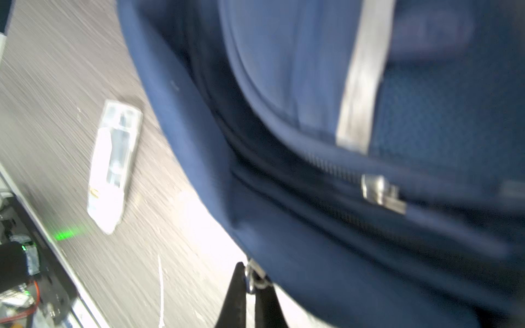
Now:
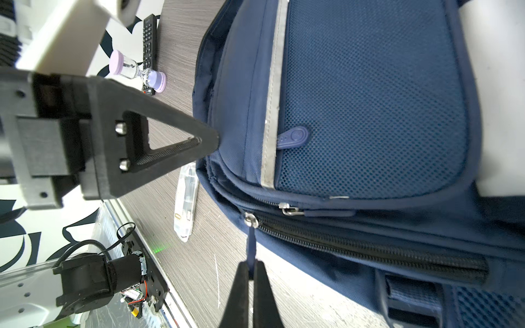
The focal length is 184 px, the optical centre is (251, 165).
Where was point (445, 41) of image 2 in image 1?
out of view
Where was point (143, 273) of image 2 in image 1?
[31, 272]
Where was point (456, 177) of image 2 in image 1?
out of view
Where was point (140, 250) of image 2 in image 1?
[28, 235]
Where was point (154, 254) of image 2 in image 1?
[55, 242]
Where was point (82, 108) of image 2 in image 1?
out of view
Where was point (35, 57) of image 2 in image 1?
out of view
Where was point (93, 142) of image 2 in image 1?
out of view
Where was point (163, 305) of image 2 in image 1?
[69, 315]
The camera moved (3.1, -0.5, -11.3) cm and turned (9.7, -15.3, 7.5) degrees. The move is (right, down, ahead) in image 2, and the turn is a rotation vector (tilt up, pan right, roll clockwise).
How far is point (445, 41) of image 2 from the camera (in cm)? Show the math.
Match in image 1: out of view, so can't triangulate
Depth ≈ 10.5 cm
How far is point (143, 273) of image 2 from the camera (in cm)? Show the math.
Match in image 1: (31, 272)
Lens distortion: small, but non-square pixels can throw off triangulation
Depth ≈ 40.5 cm
